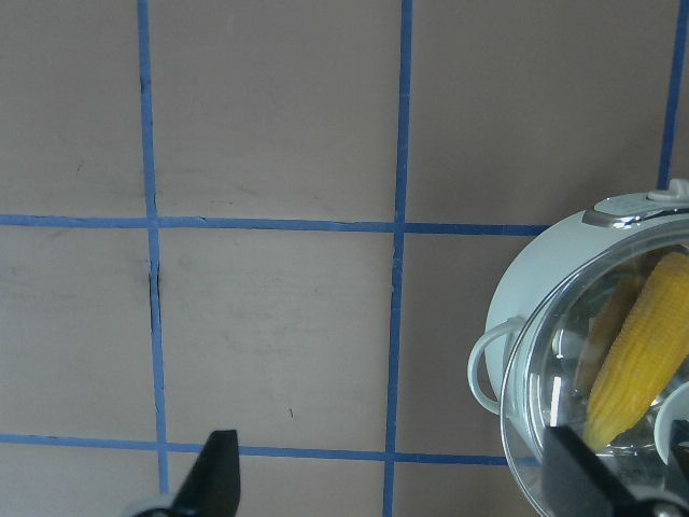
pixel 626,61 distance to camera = 438 millimeters
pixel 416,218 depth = 470 millimeters
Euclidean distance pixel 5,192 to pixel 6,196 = 4 millimeters
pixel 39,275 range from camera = 497 millimeters
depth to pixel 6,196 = 485 millimeters
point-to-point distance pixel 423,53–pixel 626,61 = 178 millimeters
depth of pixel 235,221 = 479 millimeters
